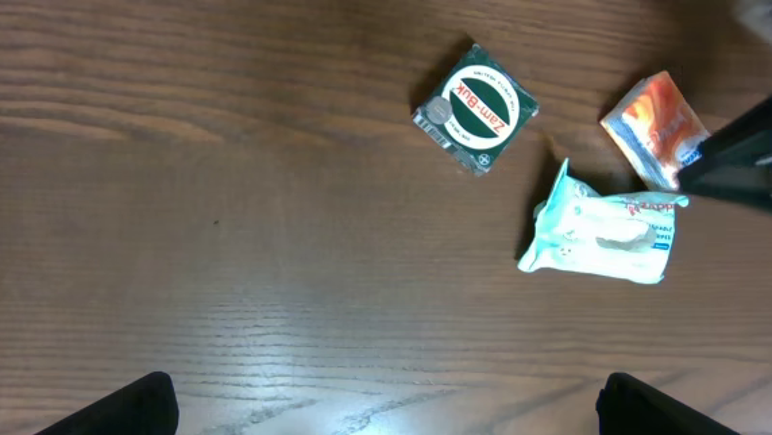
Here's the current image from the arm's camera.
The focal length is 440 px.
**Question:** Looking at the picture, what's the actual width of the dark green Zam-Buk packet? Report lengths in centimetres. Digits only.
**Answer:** 6.1

